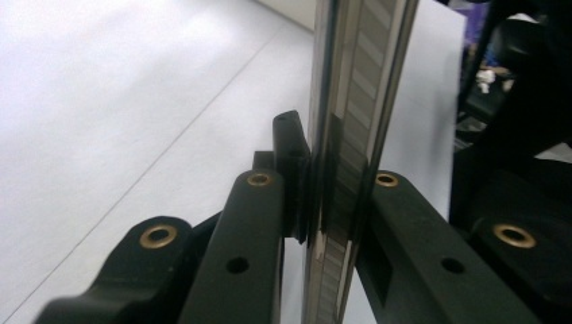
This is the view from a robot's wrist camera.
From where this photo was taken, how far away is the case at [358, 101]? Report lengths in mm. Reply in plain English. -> 59mm or so.
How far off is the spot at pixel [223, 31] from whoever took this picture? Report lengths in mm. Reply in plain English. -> 263mm.
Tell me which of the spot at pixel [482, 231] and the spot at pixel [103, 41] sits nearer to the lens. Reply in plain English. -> Closer: the spot at pixel [482, 231]
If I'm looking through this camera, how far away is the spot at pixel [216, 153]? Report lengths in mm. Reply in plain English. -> Looks like 196mm.
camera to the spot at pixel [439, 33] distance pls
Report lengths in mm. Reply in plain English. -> Approximately 391mm.
